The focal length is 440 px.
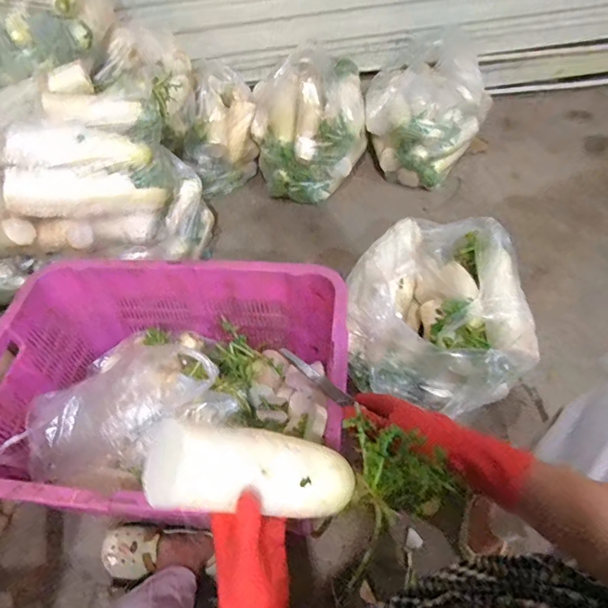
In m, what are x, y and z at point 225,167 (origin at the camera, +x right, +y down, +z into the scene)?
(-0.268, -0.465, 1.490)

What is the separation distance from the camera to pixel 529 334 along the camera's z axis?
35.88 inches

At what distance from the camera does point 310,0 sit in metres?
1.704

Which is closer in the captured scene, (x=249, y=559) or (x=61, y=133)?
(x=249, y=559)

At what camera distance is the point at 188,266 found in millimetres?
889

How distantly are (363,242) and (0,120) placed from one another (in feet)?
3.121

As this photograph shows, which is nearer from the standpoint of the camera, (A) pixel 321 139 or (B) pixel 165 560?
(B) pixel 165 560

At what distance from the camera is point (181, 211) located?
3.769 ft

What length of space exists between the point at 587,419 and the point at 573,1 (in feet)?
5.624

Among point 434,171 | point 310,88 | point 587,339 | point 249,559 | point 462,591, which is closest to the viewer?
point 249,559

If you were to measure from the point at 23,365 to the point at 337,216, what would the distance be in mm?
960

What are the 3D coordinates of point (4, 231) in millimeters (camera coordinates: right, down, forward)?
(-637, -155, 905)

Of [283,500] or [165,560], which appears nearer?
[283,500]

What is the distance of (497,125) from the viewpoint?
165.9cm

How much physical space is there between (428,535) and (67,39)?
1.349 m

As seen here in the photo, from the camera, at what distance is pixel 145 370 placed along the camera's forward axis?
758 mm

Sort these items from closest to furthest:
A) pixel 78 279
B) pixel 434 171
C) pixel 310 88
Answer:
1. pixel 78 279
2. pixel 310 88
3. pixel 434 171

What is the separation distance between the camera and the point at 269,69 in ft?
5.436

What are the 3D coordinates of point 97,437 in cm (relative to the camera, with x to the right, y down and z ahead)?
(-36.1, 23.3, 74.5)

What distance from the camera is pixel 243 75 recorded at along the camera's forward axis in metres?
1.660

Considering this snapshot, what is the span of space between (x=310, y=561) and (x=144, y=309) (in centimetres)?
64.7

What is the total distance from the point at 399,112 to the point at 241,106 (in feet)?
1.624

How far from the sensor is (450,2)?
1633 mm
